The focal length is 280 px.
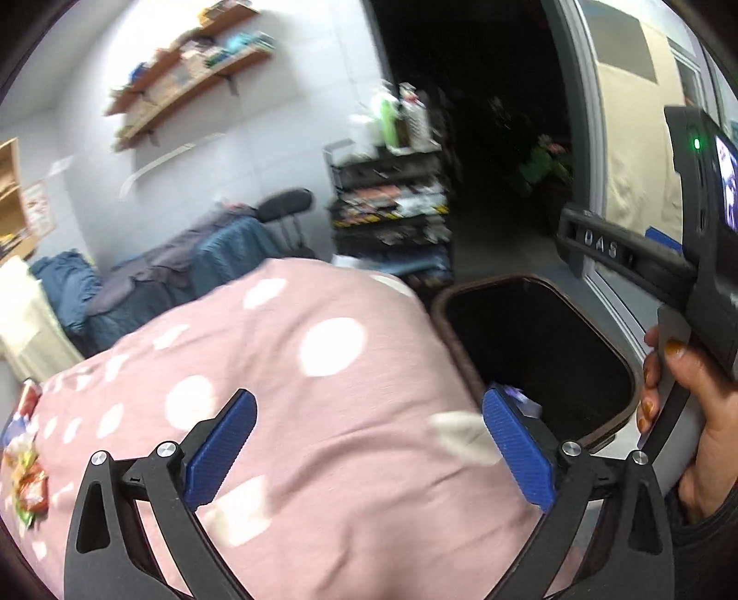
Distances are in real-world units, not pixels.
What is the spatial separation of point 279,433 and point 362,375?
10.4 centimetres

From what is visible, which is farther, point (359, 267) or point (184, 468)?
point (359, 267)

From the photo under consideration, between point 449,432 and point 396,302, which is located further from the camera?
point 396,302

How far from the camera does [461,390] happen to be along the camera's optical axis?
261mm

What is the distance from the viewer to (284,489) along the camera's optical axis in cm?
16.8

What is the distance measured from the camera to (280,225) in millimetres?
1381

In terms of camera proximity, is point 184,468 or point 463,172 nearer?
point 184,468

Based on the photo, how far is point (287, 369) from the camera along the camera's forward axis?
282mm

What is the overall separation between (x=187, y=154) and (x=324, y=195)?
927 mm

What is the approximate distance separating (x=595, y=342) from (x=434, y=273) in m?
0.577

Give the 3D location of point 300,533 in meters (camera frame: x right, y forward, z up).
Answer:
(-0.045, 0.136, -0.143)

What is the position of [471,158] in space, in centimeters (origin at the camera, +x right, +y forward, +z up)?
(125.8, 300.8, 189.4)

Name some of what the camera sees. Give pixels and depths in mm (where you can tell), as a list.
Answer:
- wrappers [28,476]
- pink spotted bedding [286,369]: 282 mm

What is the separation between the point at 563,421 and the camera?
381 millimetres

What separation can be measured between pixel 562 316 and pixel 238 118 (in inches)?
62.42

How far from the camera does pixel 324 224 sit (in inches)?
56.20

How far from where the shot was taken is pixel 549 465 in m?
0.061

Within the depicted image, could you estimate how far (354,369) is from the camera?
0.826 feet
